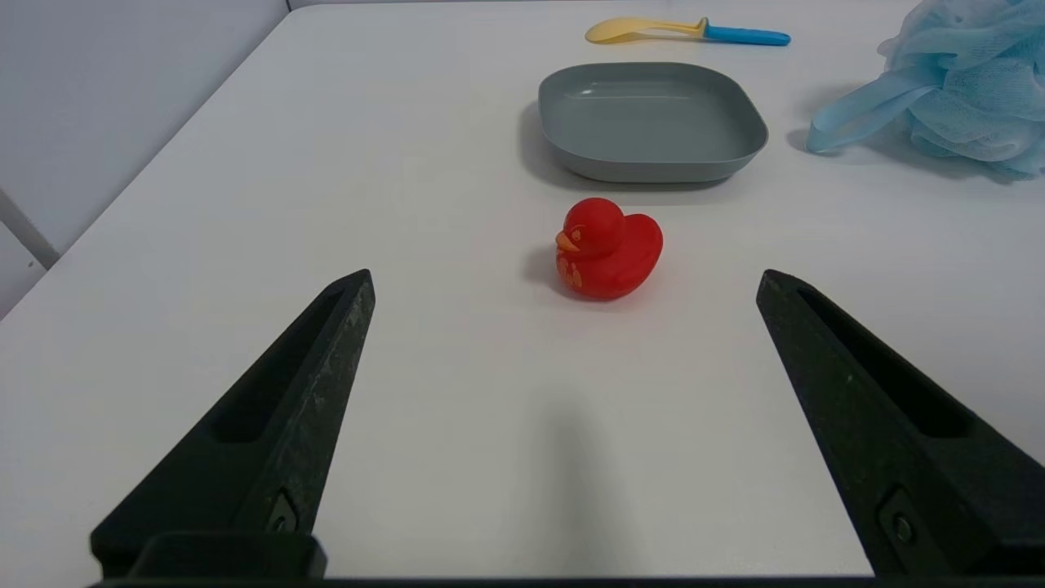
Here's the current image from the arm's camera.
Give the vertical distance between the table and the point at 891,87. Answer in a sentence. It's 4.0 cm up.
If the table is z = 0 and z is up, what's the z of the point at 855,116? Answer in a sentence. Its height is 2.2 cm.
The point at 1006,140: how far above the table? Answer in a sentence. Its height is 2.6 cm.
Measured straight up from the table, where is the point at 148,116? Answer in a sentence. It's 1.8 cm up.
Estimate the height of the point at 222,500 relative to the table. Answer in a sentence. Its height is 11.1 cm.
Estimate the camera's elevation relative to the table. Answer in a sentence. The camera is at 17.4 cm.
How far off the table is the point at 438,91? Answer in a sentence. Its height is 0.0 cm.
